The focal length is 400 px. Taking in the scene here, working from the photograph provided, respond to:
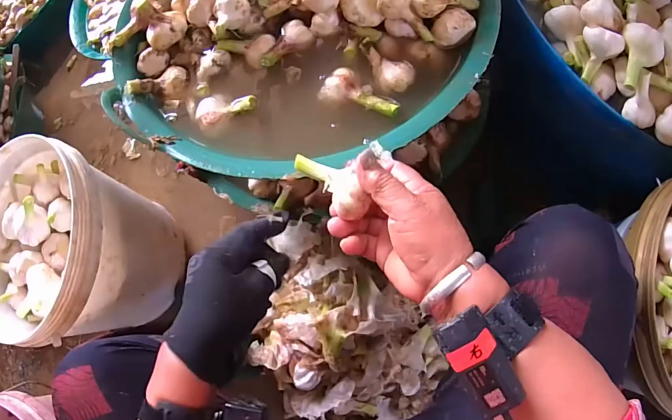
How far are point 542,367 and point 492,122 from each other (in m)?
0.526

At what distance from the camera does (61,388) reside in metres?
0.293

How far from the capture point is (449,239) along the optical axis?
26.8 centimetres

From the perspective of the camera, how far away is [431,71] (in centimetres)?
45.7

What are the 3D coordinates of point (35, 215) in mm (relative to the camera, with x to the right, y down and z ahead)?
(-456, -3, 487)

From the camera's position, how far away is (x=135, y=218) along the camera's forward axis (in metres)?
0.601

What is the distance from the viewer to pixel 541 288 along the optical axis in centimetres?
27.6

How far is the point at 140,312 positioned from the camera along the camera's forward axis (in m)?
0.605

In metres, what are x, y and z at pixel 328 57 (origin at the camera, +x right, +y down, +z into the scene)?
(-0.010, -0.199, 0.499)

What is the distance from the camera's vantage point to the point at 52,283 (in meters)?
0.482

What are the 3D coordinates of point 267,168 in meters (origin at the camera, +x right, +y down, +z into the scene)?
(-0.075, -0.046, 0.437)

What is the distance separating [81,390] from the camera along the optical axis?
0.294 metres

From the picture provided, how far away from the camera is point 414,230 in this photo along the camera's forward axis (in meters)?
0.271
